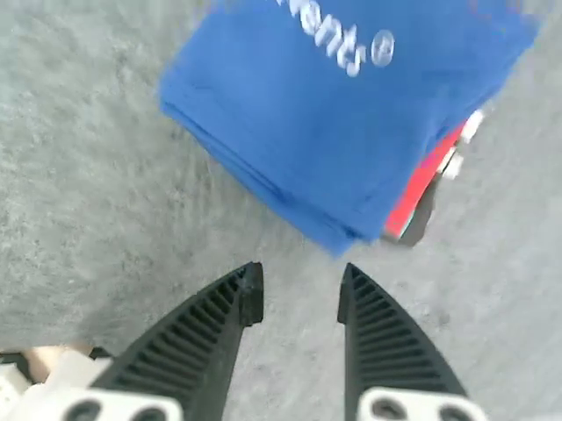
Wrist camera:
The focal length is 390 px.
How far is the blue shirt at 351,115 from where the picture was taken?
22.1 cm.
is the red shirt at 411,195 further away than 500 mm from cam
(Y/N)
N.
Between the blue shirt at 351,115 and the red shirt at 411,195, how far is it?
7.1 cm.
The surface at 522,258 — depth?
34.6 cm.
